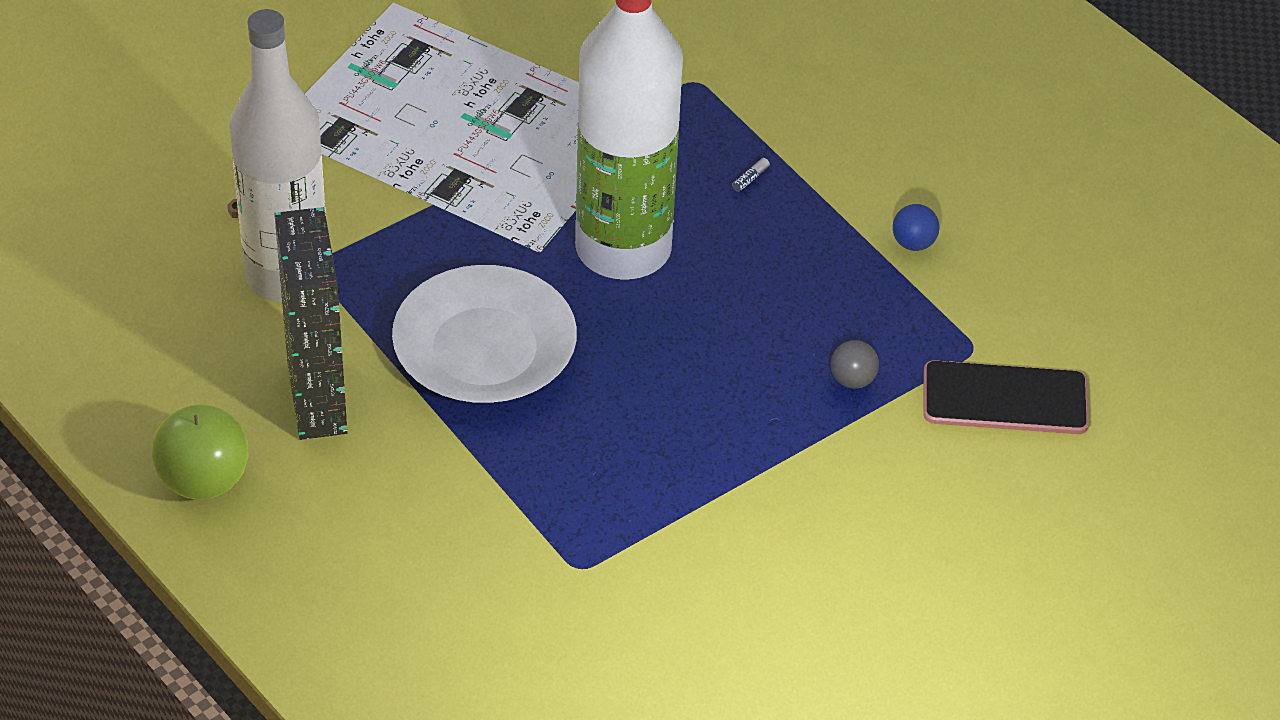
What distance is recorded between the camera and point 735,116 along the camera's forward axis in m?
2.802

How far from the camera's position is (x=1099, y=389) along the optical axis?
8.507ft

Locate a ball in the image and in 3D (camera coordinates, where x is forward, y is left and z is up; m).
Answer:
(854,364), at (2.552, -0.185, -0.004)

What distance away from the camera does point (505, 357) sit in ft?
8.492

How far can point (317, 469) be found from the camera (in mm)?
2505

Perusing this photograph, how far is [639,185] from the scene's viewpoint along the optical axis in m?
2.570

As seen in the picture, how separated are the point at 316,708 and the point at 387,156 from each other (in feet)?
2.029

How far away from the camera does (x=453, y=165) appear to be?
9.012 feet

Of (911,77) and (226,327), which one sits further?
(911,77)

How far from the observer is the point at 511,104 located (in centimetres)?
280.3

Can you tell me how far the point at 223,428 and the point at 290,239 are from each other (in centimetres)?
16.8

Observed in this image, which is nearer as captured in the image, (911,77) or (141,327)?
(141,327)

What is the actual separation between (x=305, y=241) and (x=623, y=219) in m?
0.319

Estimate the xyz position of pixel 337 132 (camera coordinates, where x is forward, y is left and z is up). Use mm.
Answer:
(2770, 284, 213)

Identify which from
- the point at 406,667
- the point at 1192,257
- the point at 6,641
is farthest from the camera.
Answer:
the point at 1192,257

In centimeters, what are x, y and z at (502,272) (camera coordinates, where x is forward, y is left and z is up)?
(263.3, 12.2, 7.8)

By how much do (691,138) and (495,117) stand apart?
0.611ft

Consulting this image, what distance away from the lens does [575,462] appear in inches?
99.15
